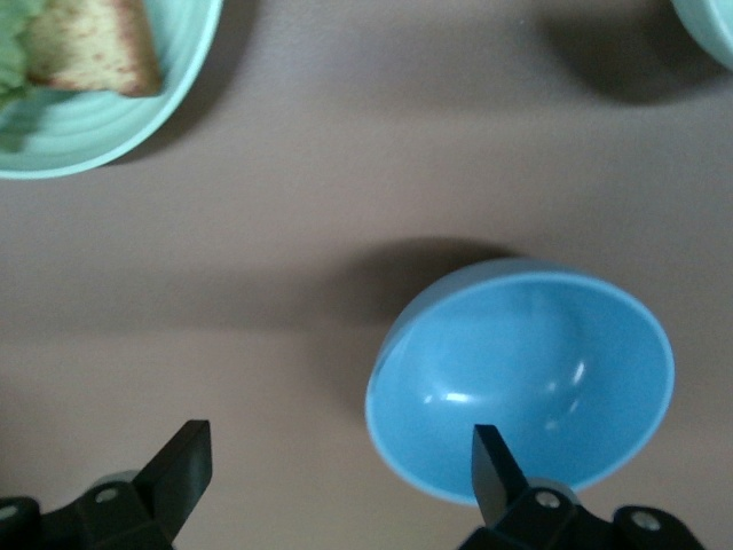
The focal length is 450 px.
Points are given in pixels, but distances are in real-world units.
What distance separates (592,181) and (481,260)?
0.063 meters

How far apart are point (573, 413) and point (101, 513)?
21.8 centimetres

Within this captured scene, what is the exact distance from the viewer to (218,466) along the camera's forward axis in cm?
30.0

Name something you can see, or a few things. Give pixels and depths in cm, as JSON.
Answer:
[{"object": "blue bowl", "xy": [521, 378], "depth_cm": 24.6}]

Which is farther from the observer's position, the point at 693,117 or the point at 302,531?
the point at 302,531

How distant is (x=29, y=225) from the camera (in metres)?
0.222

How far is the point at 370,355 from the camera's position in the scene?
10.02 inches

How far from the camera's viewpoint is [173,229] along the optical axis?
0.222 meters

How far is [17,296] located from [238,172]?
0.487 ft

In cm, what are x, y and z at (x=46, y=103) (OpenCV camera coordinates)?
(-13.8, -7.5, 18.7)

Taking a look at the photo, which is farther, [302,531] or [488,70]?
[302,531]

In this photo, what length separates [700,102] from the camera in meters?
0.189

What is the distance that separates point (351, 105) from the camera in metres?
0.193

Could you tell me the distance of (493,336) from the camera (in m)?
0.236

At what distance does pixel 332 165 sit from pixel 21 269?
17.7 cm

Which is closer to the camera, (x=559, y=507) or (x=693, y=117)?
(x=559, y=507)

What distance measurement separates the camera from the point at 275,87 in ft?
0.625

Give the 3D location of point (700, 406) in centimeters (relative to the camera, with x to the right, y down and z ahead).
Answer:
(20.0, 7.6, 26.6)
